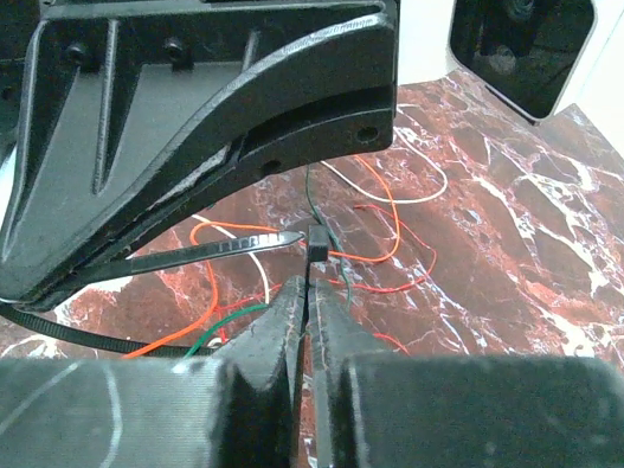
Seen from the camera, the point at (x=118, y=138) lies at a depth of 13 centimetres.
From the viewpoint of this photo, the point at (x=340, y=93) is 13 centimetres away.
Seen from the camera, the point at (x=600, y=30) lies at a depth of 11 centimetres.
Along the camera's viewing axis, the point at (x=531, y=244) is 44 centimetres out.
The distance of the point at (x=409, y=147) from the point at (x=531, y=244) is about 15 centimetres.
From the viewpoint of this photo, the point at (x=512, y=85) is 14 centimetres away.
